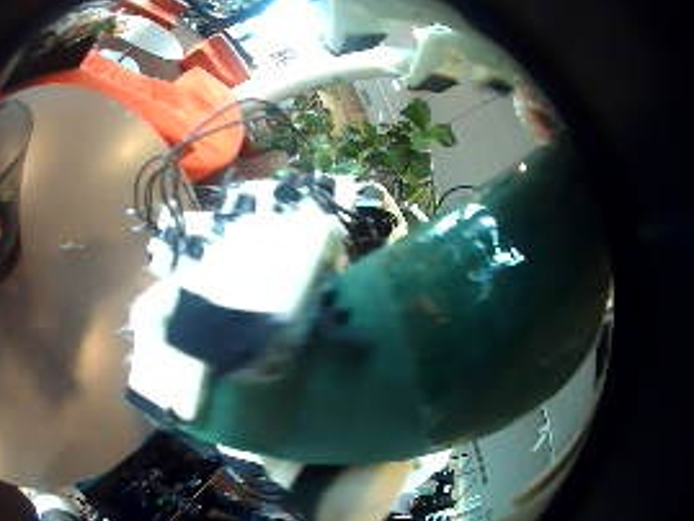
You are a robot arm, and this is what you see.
Operator: Of point [272, 148] and point [163, 444], which has the smaller depth?
Robot: point [163, 444]
Operator: Of point [127, 197] and point [130, 424], which has the smaller depth?
Robot: point [130, 424]
Operator: Of point [101, 290] and point [215, 171], which has the smaller depth?
Robot: point [101, 290]
Operator: What's the depth of point [150, 444] in this frame? No need to be exact.
Robot: 15 centimeters
Operator: Let me check the distance from point [215, 171] to point [272, 148]. No need to be exact.
Robot: 193 centimeters
Operator: how far point [150, 444] from point [130, 424]
No need to be exact.
Robot: 15 centimeters
